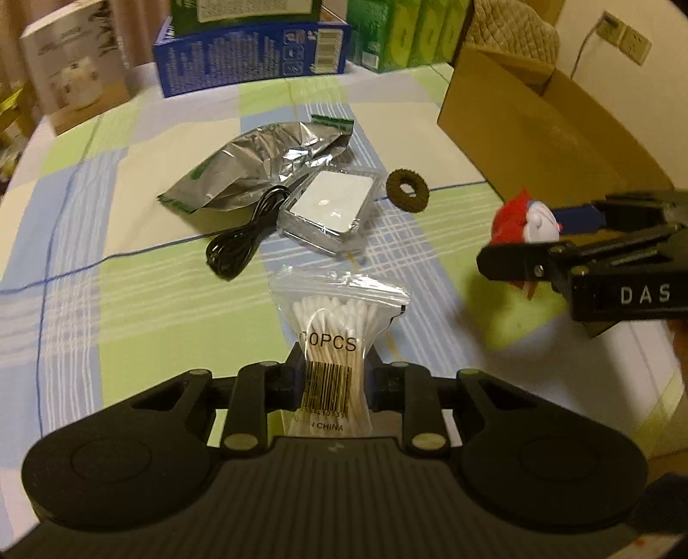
Prompt: How far is pixel (x=212, y=387) from me, looking through this camera? Give it in cm. Digits only.
Response: 9.1

Prompt: How far is pixel (x=473, y=47) from me, looking through this camera? Give it in cm. Digits only.
Response: 28.5

Prompt: How far is pixel (x=474, y=117) from me, looking through this camera? Give it in cm. Digits only.
Response: 32.1

Prompt: How far is pixel (x=214, y=324) from me, looking through this camera? Give it in cm. Digits only.
Response: 21.9

